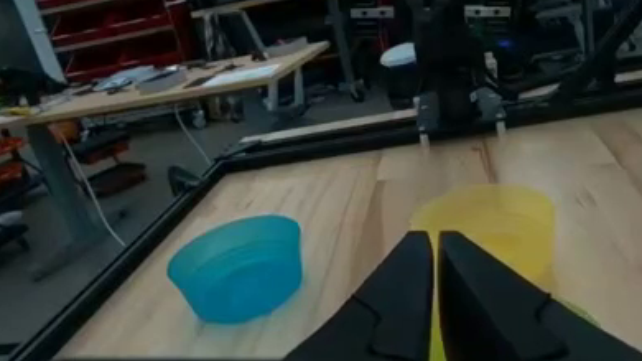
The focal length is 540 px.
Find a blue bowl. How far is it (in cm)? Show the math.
Position in the image: (234, 271)
Edge pixels: (180, 291), (300, 251)
Apparent size = √((300 - 180)² + (291 - 251)²) = 126 px
True size ≈ 10.4 cm
Depth = focal length · true size / apparent size = 540 · 10.4 / 126 = 44.6 cm
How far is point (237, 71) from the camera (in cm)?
212.7
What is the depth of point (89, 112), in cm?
202.7
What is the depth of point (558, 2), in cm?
258.8
